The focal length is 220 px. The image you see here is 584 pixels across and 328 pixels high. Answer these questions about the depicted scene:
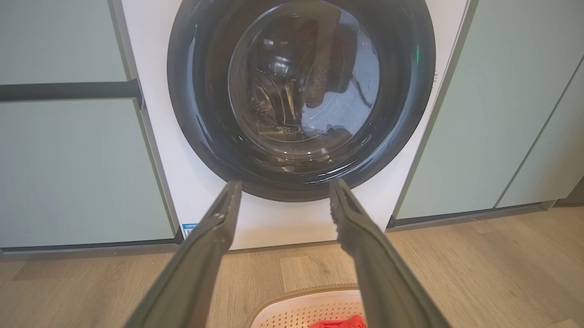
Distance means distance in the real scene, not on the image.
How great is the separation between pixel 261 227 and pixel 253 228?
0.020 metres

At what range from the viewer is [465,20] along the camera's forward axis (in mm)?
437

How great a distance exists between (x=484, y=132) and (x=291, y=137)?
541 millimetres

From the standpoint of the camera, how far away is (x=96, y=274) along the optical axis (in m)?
0.584

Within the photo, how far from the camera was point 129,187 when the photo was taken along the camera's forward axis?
19.51 inches

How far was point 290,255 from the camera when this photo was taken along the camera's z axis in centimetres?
66.8

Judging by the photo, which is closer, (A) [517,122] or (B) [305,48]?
(B) [305,48]

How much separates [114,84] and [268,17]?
0.966 ft

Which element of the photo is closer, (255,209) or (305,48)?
(305,48)

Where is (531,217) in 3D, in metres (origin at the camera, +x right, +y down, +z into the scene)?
(0.984, 0.248, 0.868)

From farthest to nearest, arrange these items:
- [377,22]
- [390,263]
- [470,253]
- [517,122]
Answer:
1. [470,253]
2. [517,122]
3. [377,22]
4. [390,263]

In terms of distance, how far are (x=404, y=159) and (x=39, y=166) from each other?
817 millimetres

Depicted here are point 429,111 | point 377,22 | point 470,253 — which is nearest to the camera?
point 377,22

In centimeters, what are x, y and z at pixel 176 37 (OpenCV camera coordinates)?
(-17.4, -18.3, 33.7)

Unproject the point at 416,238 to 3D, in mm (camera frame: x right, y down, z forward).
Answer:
(430, 277, 763)

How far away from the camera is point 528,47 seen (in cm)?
49.8

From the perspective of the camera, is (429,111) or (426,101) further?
(429,111)

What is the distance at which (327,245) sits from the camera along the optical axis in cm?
70.8

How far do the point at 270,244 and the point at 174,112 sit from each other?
17.66 inches

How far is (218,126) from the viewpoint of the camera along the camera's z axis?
1.423 feet

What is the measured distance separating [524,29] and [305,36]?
0.515 metres

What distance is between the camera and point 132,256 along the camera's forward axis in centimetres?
64.0

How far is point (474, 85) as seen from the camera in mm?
523
